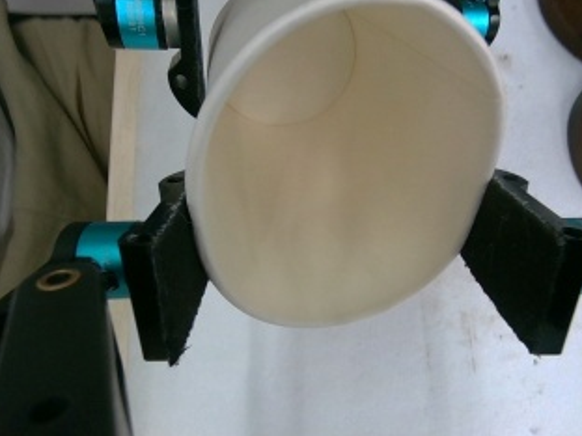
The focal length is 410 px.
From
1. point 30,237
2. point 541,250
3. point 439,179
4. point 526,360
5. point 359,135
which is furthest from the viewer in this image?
point 30,237

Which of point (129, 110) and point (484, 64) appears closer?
point (484, 64)

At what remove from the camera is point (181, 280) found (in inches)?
3.34

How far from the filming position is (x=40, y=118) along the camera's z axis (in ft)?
0.887

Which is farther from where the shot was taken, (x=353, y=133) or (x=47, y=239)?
(x=47, y=239)

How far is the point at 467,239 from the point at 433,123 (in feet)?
0.102

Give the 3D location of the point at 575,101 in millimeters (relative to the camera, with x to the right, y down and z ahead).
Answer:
(170, -70, 235)

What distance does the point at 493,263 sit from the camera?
93 mm

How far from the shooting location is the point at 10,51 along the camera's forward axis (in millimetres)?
271

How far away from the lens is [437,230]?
105 millimetres

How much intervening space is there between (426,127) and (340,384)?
0.134m

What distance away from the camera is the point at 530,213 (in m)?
0.080

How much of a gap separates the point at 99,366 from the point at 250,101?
120 millimetres

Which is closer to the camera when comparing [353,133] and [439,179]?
[439,179]

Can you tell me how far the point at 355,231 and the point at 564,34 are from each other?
221 millimetres

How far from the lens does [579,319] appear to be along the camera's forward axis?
20.6 centimetres

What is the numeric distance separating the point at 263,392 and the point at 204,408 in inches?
1.08

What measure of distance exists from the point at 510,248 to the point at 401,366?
0.126 metres

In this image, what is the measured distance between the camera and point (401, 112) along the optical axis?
0.114 m

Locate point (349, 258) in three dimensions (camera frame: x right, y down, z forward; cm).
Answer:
(1.7, 1.2, 11.7)

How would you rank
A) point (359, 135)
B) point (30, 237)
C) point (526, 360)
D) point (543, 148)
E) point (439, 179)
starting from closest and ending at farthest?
point (439, 179) → point (359, 135) → point (526, 360) → point (543, 148) → point (30, 237)

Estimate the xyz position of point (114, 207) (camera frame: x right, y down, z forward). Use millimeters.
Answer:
(-86, -5, 201)

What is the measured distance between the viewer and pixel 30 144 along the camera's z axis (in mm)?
264
